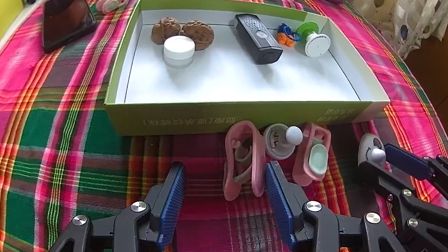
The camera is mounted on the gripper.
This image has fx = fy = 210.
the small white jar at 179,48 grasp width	26 millimetres
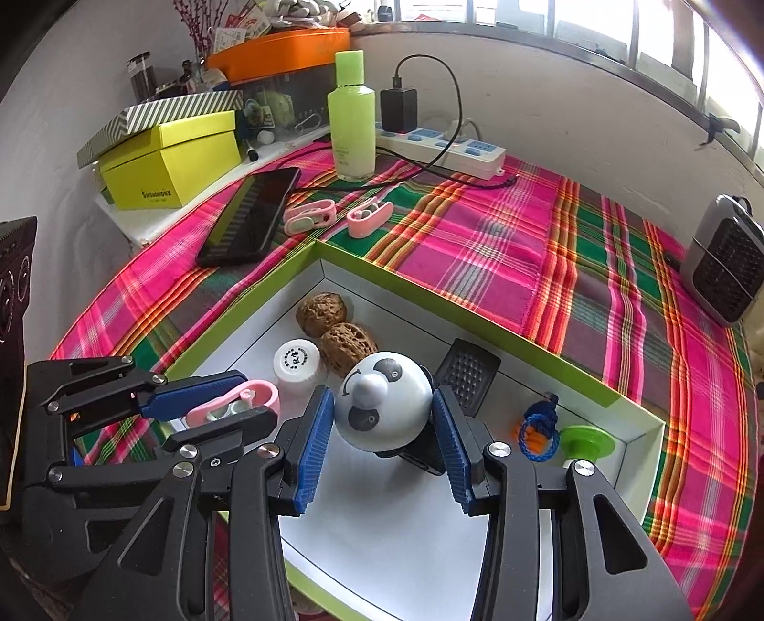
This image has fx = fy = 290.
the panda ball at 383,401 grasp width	39 millimetres
